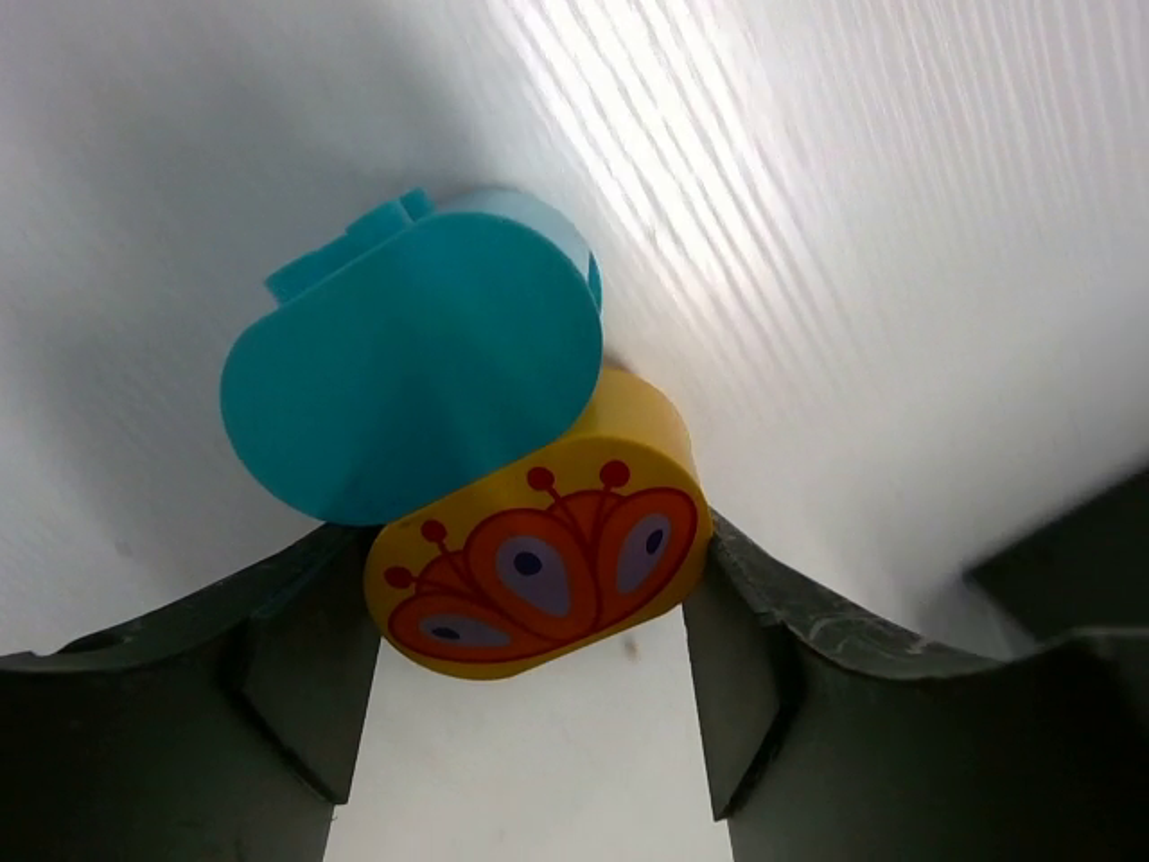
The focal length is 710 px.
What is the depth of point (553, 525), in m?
0.118
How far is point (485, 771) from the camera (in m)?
0.202
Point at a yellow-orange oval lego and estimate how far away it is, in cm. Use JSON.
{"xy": [577, 543], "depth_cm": 12.0}
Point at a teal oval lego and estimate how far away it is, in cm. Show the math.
Pixel: (428, 351)
Edge pixels: (348, 228), (478, 479)
Apparent size = √((478 - 348)² + (479 - 228)²) = 283 px
Actual size ≈ 4.2 cm
Depth = focal length × actual size / apparent size = 710 × 4.2 / 283 = 10.5 cm
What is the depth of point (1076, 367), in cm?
17.1
